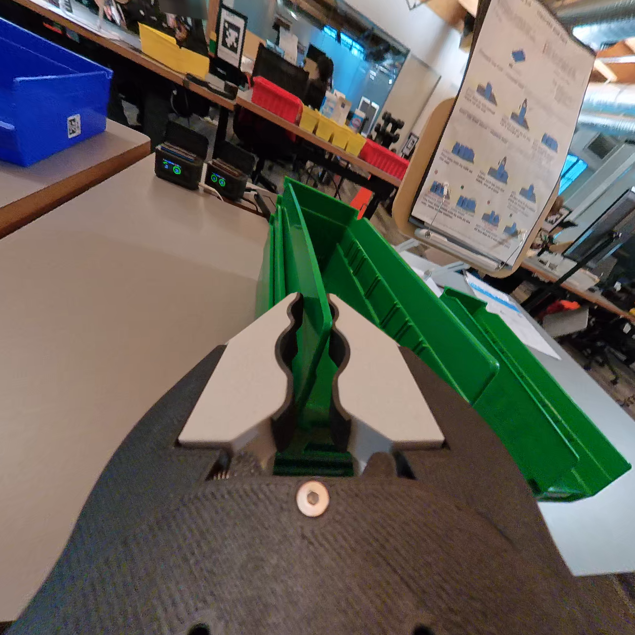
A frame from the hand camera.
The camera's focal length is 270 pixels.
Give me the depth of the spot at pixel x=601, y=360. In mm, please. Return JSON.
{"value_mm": 3485}
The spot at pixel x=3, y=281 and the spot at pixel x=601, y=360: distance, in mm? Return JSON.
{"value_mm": 5184}
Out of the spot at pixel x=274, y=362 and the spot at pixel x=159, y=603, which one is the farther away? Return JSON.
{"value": "spot at pixel x=274, y=362"}
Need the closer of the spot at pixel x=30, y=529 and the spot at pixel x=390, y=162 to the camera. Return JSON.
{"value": "spot at pixel x=30, y=529"}
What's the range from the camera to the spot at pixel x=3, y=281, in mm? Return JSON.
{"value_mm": 245}
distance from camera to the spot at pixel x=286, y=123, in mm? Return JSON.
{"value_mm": 1474}
